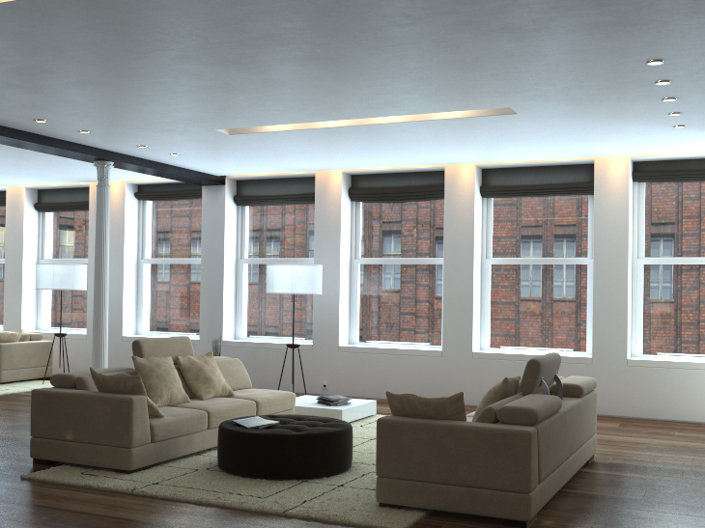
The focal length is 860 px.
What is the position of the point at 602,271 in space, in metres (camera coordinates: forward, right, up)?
(10.01, 2.92, -0.09)

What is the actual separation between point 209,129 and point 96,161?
7.26ft

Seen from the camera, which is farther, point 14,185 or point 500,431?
point 14,185

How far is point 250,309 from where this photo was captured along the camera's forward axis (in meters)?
12.4

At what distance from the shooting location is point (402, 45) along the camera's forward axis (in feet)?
18.3

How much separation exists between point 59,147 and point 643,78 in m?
6.07

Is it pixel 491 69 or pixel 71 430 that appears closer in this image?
pixel 491 69

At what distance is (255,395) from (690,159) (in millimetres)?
5694

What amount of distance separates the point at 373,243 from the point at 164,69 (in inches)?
226

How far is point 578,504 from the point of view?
571 centimetres

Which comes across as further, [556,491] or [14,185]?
[14,185]

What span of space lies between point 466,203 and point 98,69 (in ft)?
18.3

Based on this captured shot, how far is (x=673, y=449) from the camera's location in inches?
309

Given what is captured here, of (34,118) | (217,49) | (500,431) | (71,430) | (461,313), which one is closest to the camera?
(500,431)

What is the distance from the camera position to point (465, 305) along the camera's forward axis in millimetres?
10693

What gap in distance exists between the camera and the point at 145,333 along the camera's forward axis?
1313 centimetres

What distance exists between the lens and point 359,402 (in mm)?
9322

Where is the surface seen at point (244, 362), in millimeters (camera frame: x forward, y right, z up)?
(11990, -1512, -1383)

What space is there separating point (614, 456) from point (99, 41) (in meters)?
5.36

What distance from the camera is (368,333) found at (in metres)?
11.6

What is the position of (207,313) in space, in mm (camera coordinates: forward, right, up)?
(12281, -2088, -708)

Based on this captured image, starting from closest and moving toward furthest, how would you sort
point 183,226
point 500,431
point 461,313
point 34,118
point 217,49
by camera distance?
point 500,431 → point 217,49 → point 34,118 → point 461,313 → point 183,226

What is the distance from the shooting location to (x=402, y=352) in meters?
11.0
